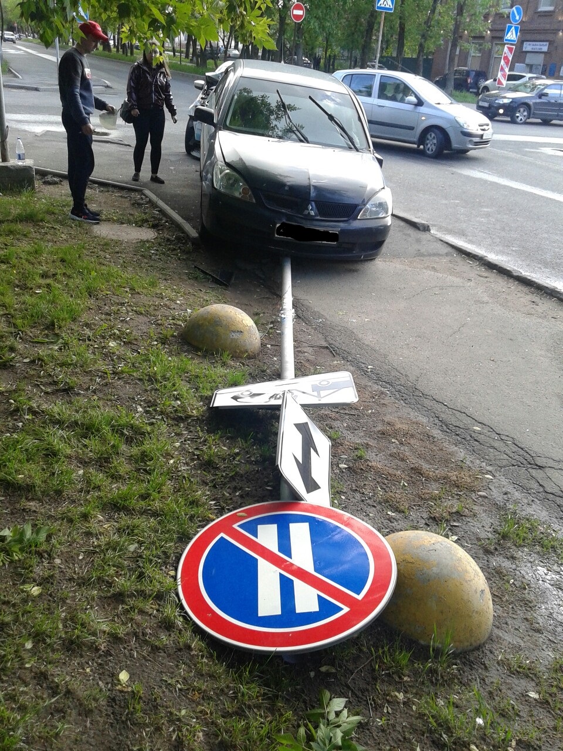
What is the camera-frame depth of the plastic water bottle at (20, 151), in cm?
898.4
